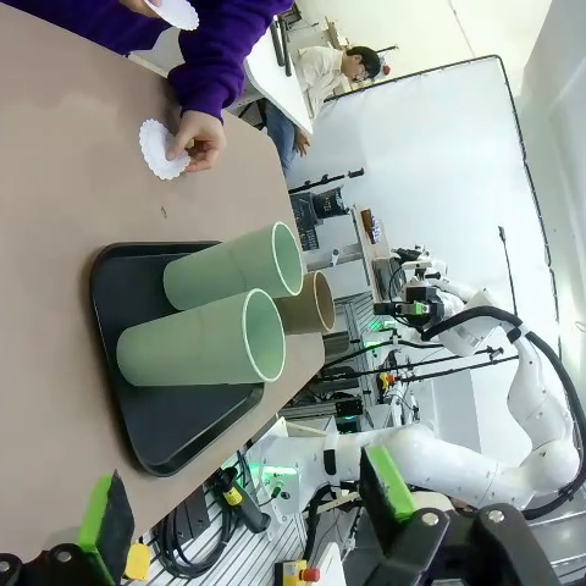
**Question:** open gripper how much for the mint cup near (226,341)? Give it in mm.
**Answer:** 70

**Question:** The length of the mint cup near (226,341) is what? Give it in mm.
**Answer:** 168

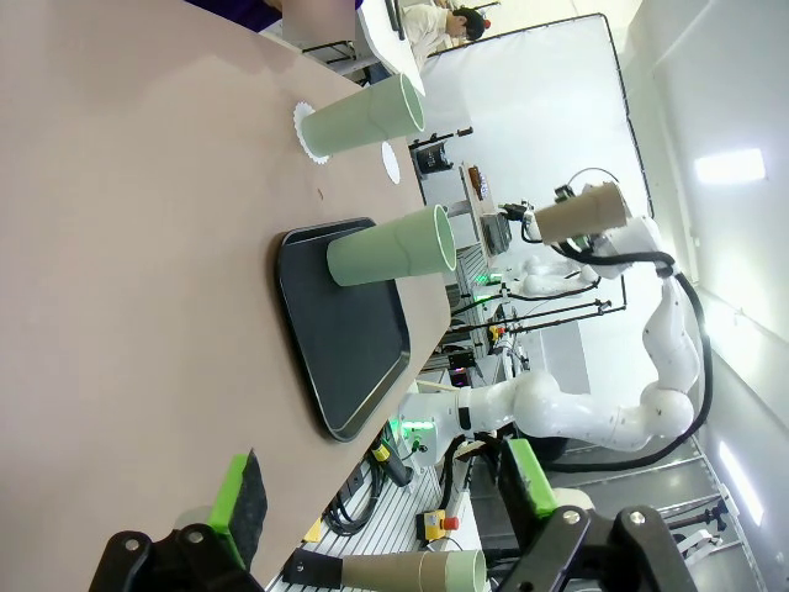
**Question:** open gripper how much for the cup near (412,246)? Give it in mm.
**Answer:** 70

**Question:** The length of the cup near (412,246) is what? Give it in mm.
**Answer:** 168

